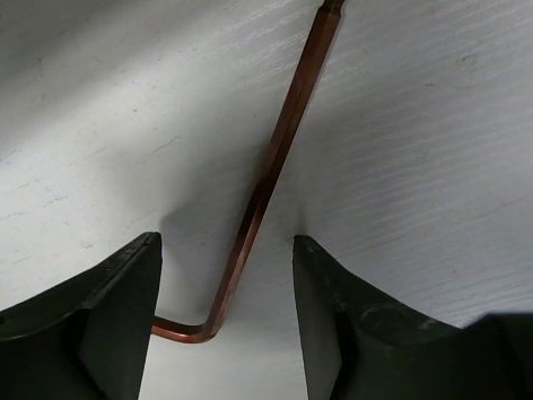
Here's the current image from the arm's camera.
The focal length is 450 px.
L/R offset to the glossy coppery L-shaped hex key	right: 0.026 meters
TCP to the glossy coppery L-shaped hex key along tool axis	0.021 meters
